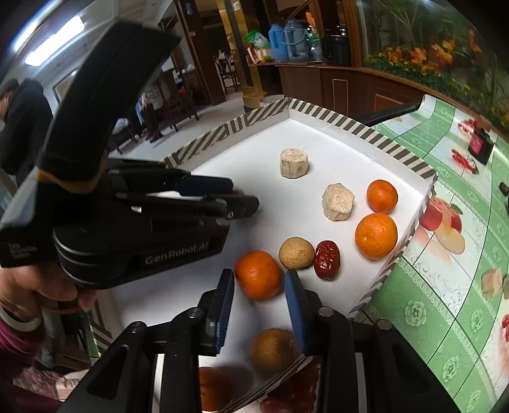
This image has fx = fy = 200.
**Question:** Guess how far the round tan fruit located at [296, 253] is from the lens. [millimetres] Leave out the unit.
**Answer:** 127

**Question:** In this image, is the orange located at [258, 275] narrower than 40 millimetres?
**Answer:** Yes

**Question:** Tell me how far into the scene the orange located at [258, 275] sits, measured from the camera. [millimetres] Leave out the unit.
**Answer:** 116

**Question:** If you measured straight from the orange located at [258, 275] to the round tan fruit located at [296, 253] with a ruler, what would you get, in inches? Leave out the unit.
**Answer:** 1.2

